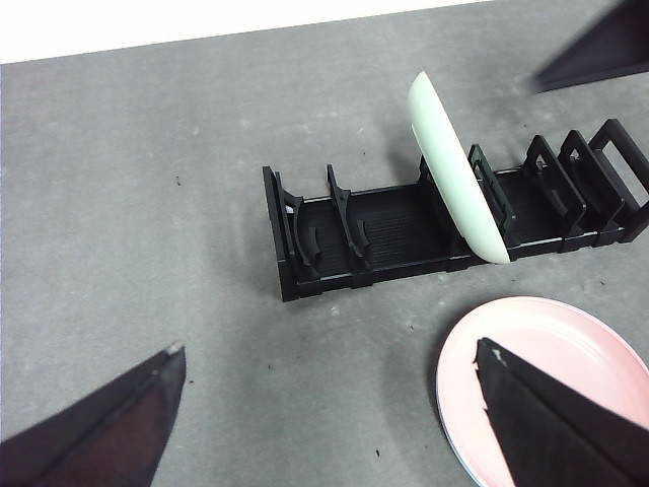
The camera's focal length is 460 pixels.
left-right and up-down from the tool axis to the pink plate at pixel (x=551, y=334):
21.5 cm to the right / 17.3 cm down
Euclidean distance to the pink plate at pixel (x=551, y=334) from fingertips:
40.2 cm
